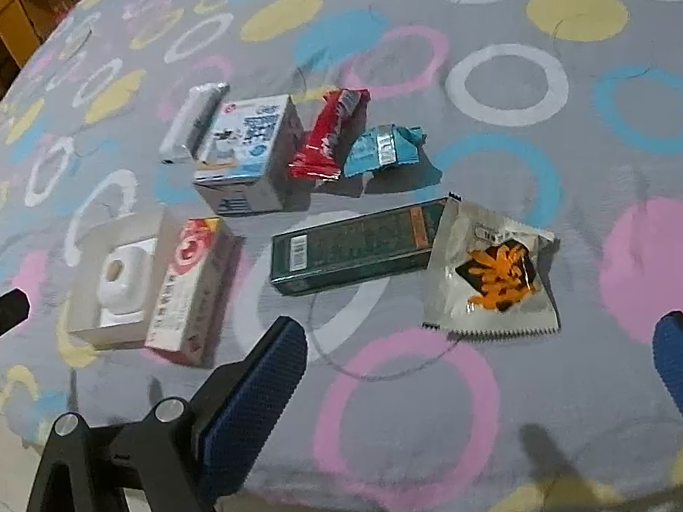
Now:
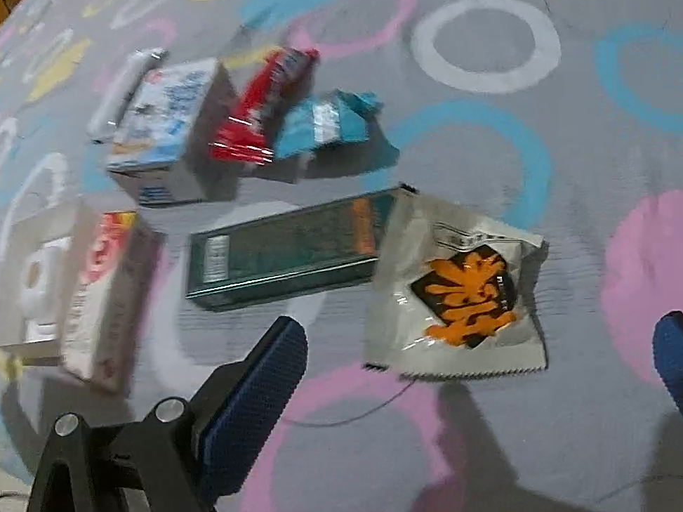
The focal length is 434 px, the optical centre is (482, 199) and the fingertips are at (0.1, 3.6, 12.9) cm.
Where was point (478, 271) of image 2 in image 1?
[507, 258]
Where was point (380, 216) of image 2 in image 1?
[431, 219]
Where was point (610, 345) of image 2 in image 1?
[607, 314]
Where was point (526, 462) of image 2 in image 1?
[544, 404]
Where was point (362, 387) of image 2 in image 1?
[417, 346]
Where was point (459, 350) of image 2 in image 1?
[493, 314]
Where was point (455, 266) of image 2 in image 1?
[489, 255]
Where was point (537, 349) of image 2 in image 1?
[551, 315]
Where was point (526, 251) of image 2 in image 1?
[542, 244]
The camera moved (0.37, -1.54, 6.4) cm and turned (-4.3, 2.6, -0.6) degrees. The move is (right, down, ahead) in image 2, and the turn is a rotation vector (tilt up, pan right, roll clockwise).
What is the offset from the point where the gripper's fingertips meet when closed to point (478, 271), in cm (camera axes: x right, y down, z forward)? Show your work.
Match in image 1: (507, 258)
Lens distortion: small
Without the rotation = (507, 258) rotated by (4.3, -2.6, 0.6) degrees = (487, 225)
Shift in y = 225 − 271 = -46 px
Pixels from centre = 225 − 199 = 26 px
Depth = (focal length × move down − pixels from centre × move ahead) / shift = (434 × (-1.54) − 26 × 6.4) / (-46) = (-668.36 − 166.4) / (-46) = -834.76 / (-46) = 18.1 cm
Right of the camera = (x − centre x) × depth / focal length = (478 − 482) × 18.1 / 434 = -0.2 cm
Down from the camera = (y − centre y) × depth / focal length = (271 − 199) × 18.1 / 434 = 3.0 cm
From the fingertips = (right, down, depth) − fingertips = (-0.2, 3.0, 18.1) − (0.1, 3.6, 12.9) = (-0.3, -0.6, 5.2) cm
If I closed now, would that point be between the fingertips? no
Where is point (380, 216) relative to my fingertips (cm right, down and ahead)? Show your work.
Match in image 1: (431, 219)
Lens distortion: small
Without the rotation = (431, 219) rotated by (4.3, -2.6, 0.6) degrees = (411, 186)
Shift in x = 411 − 380 = 31 px
Pixels from centre = 411 − 482 = -71 px
Depth = (focal length × move right − pixels from centre × move ahead) / shift = (434 × 0.37 − (-71) × 6.4) / 31 = (160.58 − (-454.4)) / 31 = 614.98 / 31 = 19.8 cm
Right of the camera = (x − centre x) × depth / focal length = (380 − 482) × 19.8 / 434 = -4.7 cm
Down from the camera = (y − centre y) × depth / focal length = (216 − 199) × 19.8 / 434 = 0.8 cm
From the fingertips = (right, down, depth) − fingertips = (-4.7, 0.8, 19.8) − (0.1, 3.6, 12.9) = (-4.8, -2.8, 6.9) cm
If I closed now, would that point be between the fingertips? no
